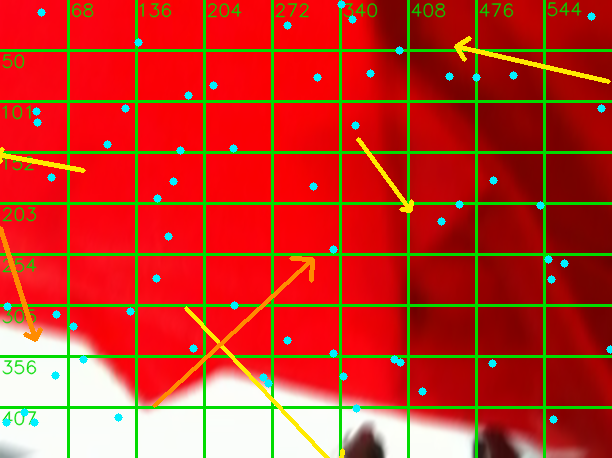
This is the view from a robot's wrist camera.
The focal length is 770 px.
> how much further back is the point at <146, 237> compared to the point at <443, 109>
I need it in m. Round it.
0.04 metres
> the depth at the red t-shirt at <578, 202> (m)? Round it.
0.13 metres
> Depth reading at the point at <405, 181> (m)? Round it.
0.15 metres
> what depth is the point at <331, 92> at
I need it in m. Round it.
0.14 metres
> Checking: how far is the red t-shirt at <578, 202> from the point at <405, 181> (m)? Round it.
0.03 metres
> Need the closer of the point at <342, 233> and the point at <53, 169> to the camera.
the point at <342, 233>
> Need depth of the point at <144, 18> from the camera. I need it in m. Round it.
0.15 metres
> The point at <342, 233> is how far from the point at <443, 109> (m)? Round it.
0.03 metres
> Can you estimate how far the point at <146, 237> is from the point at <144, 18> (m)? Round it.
0.05 metres
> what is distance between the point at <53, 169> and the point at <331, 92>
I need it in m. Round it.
0.08 metres
